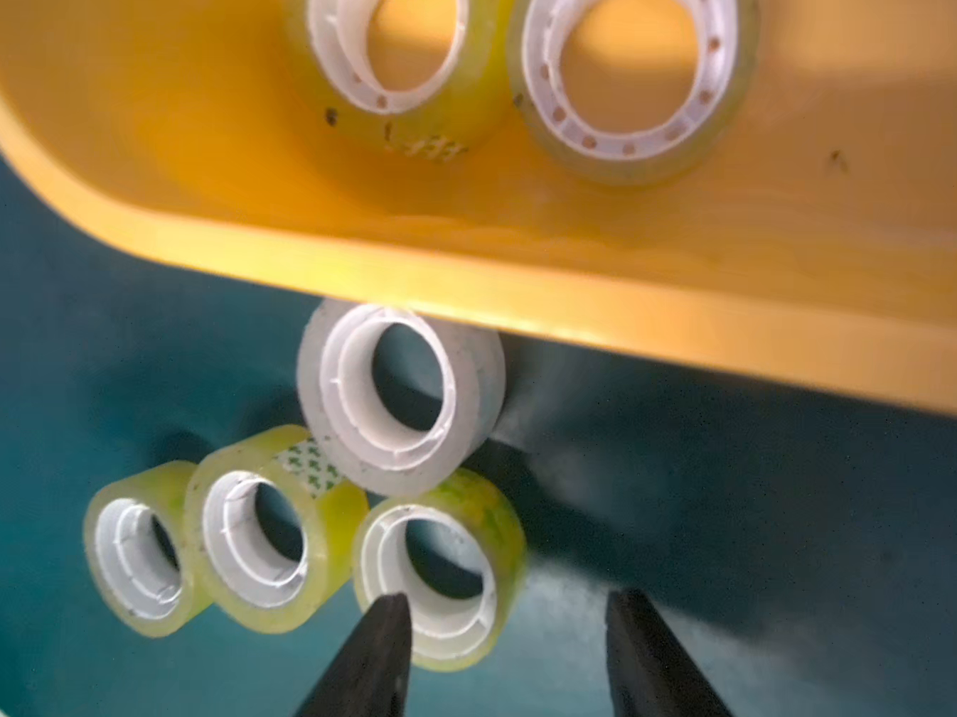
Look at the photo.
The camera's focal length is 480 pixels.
Input: Seen from the wrist camera, is moving the yellow-green tape roll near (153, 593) toward the yellow box near (917, 238) a move to the right or to the left?
a: right
b: left
Output: a
Input: To head to the yellow-green tape roll, should the yellow box near (917, 238) move down or up in the image?
a: up
b: down
Output: b
Input: Would the gripper fingertips overshoot the yellow box near (917, 238) given a forward move of 2 inches?
a: Yes
b: No
Output: a
Input: Suppose the yellow box near (917, 238) doesn't move. Would the yellow-green tape roll have to travel farther from the camera or closer to the camera to reach it?
a: farther
b: closer
Output: b
